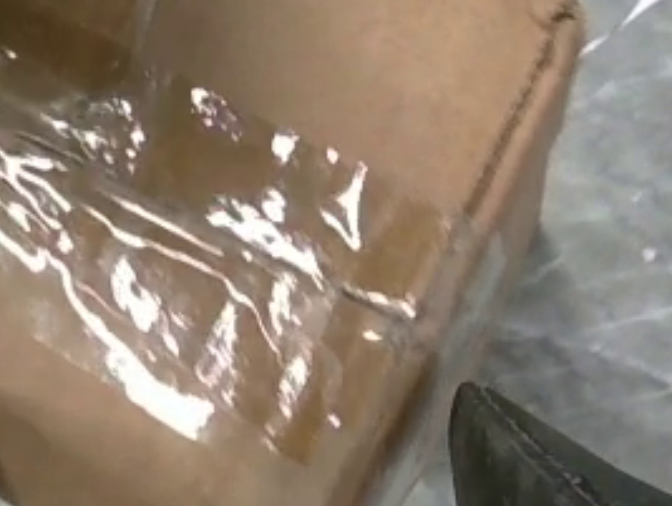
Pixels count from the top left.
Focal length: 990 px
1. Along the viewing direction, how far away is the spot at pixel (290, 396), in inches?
5.3
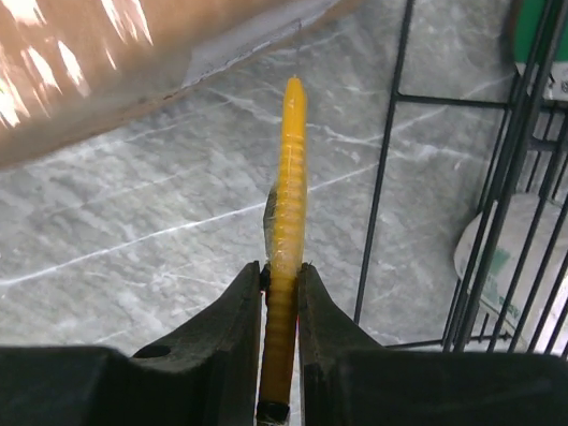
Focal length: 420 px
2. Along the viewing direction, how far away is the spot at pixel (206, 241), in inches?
13.0
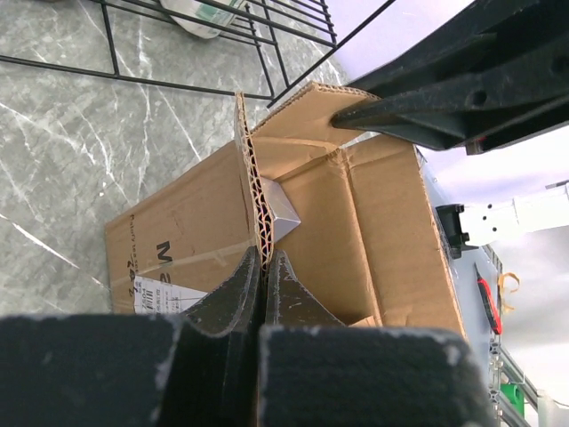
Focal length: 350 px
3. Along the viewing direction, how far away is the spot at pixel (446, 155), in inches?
32.6
